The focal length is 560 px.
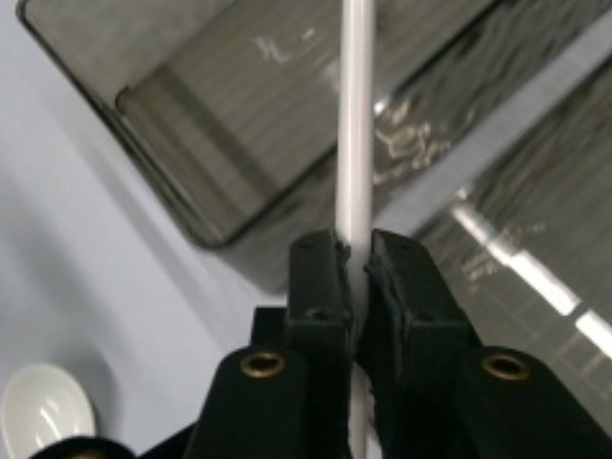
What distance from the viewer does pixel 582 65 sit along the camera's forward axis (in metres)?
0.25

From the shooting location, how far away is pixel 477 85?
220 millimetres

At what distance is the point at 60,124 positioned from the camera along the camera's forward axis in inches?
12.26

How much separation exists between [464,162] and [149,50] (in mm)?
174

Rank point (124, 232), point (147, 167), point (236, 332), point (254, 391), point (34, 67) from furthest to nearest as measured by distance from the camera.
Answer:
point (34, 67) > point (124, 232) > point (236, 332) > point (147, 167) > point (254, 391)

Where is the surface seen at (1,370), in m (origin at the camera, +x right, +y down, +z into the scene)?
(-0.148, 0.068, 0.266)

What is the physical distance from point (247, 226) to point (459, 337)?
0.356ft

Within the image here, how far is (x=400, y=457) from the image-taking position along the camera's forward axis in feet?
0.25

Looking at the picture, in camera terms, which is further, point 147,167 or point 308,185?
point 147,167

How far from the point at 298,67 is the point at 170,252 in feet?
0.37

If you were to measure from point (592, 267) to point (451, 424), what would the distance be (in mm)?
174

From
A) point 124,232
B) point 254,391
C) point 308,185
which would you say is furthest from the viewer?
point 124,232

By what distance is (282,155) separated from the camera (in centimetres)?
26.8

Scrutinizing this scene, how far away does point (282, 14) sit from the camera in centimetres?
29.6

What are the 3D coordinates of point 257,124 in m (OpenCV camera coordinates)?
(-0.024, -0.052, 0.277)

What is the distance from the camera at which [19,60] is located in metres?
0.34

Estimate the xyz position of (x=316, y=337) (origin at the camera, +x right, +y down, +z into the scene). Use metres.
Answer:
(0.001, 0.015, 0.075)

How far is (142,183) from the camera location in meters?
0.28

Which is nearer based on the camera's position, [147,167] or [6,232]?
[147,167]

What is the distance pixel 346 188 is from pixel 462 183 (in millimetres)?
143

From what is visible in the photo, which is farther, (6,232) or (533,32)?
(6,232)

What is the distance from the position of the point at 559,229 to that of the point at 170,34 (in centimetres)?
21.6

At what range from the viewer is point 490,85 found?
22.8 cm
